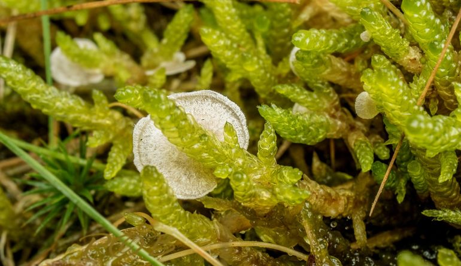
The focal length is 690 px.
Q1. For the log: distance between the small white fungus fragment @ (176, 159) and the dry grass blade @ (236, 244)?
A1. 7mm

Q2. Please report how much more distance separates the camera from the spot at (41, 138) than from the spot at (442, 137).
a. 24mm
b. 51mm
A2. a

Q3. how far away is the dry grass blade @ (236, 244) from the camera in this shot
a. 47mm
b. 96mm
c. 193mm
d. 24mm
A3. a

